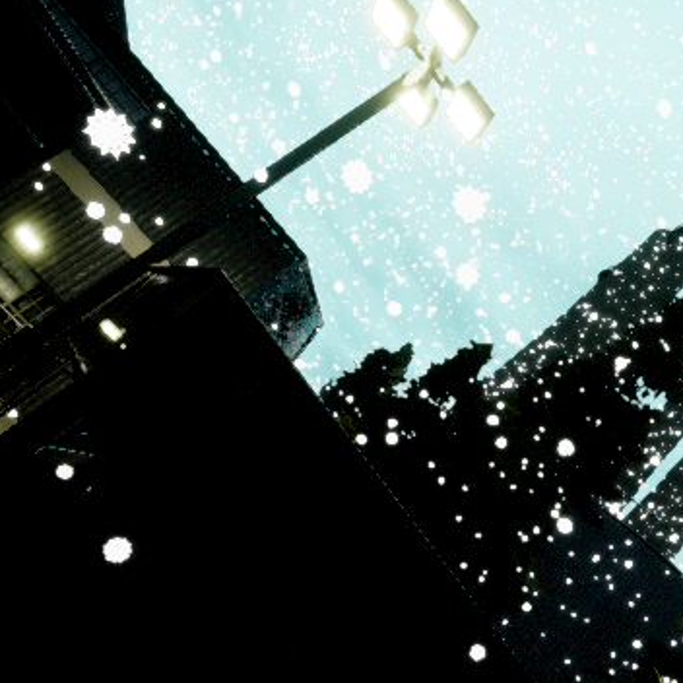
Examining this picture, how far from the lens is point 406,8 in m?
9.88

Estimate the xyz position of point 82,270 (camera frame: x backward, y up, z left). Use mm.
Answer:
(-13262, 1210, 4780)

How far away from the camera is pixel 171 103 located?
1413cm

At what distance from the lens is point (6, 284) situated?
13.2 metres

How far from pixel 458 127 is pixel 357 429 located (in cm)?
767

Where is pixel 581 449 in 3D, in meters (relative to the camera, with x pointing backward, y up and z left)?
(-19.81, -3.68, -8.22)

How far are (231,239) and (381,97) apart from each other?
16.9 ft

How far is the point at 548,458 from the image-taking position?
19370mm

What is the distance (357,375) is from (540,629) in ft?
45.1

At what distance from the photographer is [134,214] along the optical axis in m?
13.7

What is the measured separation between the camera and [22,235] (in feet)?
42.9

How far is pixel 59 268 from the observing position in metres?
13.2

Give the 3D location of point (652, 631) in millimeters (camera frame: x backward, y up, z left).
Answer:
(-20561, -10924, -11732)

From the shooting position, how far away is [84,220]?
1349cm

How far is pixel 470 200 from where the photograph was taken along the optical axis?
300 centimetres
